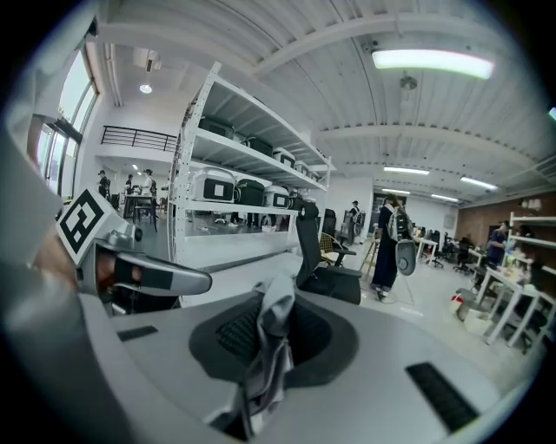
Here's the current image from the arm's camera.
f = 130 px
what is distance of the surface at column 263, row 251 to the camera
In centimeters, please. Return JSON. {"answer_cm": 118.1}
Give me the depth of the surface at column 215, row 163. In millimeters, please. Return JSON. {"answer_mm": 1193}
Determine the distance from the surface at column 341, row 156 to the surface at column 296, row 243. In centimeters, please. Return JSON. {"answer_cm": 342.5}
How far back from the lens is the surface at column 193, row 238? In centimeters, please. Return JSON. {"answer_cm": 109.6}
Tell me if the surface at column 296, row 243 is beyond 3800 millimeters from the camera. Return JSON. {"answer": false}
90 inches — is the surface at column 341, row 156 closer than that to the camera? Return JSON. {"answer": false}
